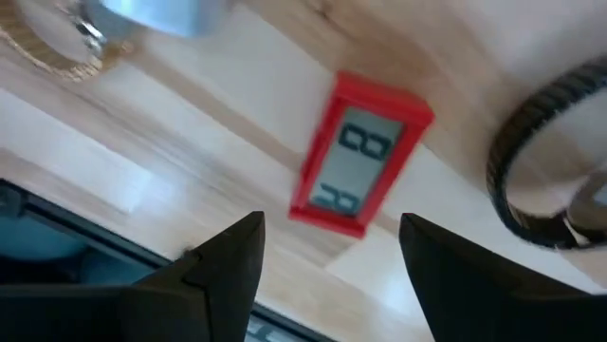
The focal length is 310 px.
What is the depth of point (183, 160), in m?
0.14
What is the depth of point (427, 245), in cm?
8.5
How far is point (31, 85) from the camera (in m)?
0.12
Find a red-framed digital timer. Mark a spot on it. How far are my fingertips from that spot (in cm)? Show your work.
Where the fingertips would meet: pixel (333, 225), depth ≈ 10.9 cm
Red-framed digital timer: pixel (358, 155), depth ≈ 11.4 cm
Ahead = object depth - fingertip depth = 11.4 - 10.9 = 0.5 cm
Right of the fingertips ≈ 1.0 cm
Down from the fingertips ≈ -2.5 cm
Distance = √(ahead² + right² + down²) = √(0.5² + 1.0² + (-2.5)²) = 2.7 cm
